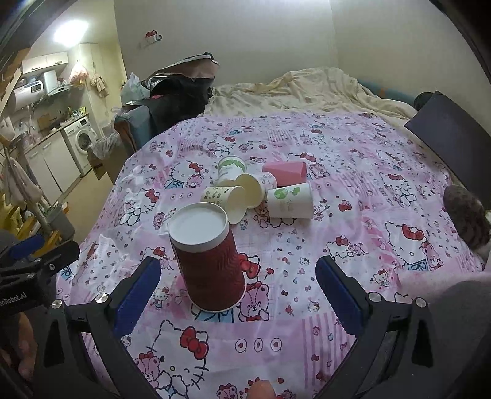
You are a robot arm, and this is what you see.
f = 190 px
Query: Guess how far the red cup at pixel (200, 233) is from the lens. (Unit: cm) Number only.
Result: 16.7
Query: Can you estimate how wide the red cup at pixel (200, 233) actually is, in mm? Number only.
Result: 62
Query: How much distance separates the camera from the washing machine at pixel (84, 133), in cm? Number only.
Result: 201.9
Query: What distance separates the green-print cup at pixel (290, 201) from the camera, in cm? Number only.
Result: 32.0
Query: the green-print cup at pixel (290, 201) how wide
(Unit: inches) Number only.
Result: 3.2
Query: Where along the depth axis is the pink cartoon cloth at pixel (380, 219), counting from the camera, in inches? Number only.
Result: 11.5
